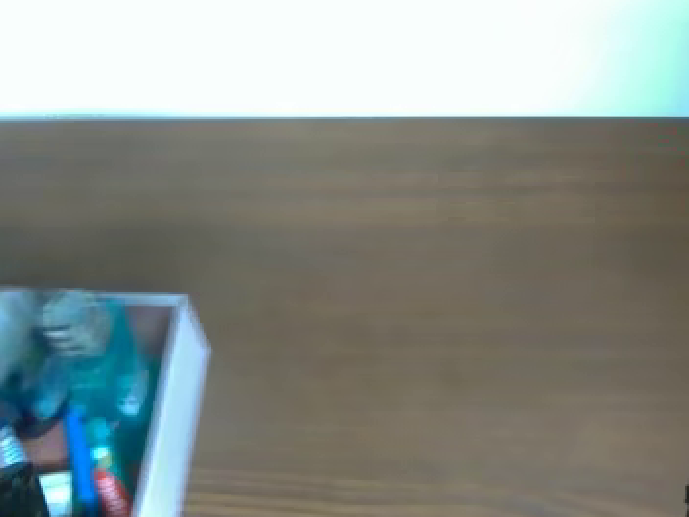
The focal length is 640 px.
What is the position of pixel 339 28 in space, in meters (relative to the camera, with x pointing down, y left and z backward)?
(-0.224, 0.005, -0.620)

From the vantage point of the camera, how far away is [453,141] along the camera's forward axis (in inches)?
26.97

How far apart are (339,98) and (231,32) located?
134 mm

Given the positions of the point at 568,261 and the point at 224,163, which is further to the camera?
the point at 224,163

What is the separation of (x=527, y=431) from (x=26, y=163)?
0.569 m

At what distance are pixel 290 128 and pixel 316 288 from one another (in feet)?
0.687

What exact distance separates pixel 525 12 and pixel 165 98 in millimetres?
383

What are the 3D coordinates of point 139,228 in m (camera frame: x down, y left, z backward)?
(-0.030, 0.201, -0.627)

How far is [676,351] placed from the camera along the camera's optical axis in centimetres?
54.3

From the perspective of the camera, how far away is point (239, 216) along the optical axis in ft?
2.077

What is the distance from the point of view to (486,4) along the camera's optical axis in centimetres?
59.6

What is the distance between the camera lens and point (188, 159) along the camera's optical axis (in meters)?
0.677

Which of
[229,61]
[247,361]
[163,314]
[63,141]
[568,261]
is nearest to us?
[163,314]

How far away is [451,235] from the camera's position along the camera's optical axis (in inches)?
24.25

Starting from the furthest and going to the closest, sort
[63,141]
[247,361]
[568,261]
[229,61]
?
[63,141] → [229,61] → [568,261] → [247,361]

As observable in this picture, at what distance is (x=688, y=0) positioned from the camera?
23.20 inches

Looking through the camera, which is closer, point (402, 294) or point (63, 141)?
point (402, 294)

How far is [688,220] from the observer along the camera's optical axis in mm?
621

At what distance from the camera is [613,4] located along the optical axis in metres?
0.594

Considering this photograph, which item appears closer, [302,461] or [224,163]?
[302,461]

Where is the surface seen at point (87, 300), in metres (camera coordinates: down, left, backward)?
(0.025, 0.153, -0.379)

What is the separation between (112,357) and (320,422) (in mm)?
185
